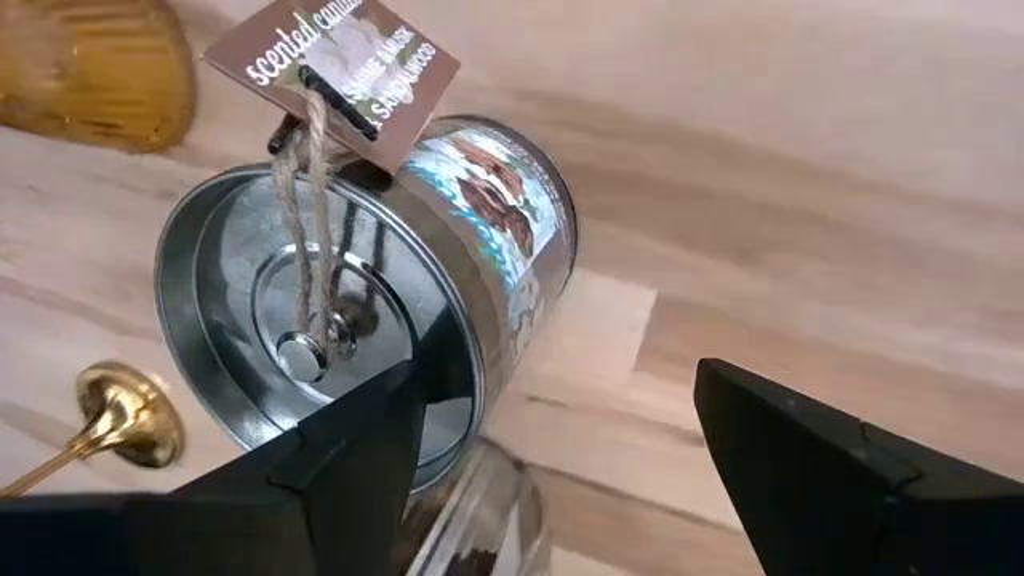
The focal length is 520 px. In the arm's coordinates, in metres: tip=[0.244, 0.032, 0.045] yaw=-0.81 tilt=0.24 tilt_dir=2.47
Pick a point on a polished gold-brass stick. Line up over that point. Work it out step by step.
Polished gold-brass stick: pixel (136, 429)
Where the gripper would land: (600, 277)
Offset right in the image ~ -0.204 m
Offset up in the image ~ -0.089 m
Image right, in the arm's axes = (cos(yaw), sin(yaw)) = (cos(-0.81), sin(-0.81)) = (0.689, -0.724)
Image up, in the arm's axes = (-sin(yaw), cos(yaw)) = (0.724, 0.689)
Move = offset right * image right + offset up * image up = -0.204 * (0.689, -0.724) + (-0.089) * (0.724, 0.689) = (-0.205, 0.086) m
Target = tip + move = (0.244, 0.032) + (-0.205, 0.086) = (0.039, 0.118) m
Distance to move = sqrt((-0.205)**2 + 0.086**2) = 0.222 m
Lined up before the move (within 0.02 m)? 0.222 >= 0.02, so no
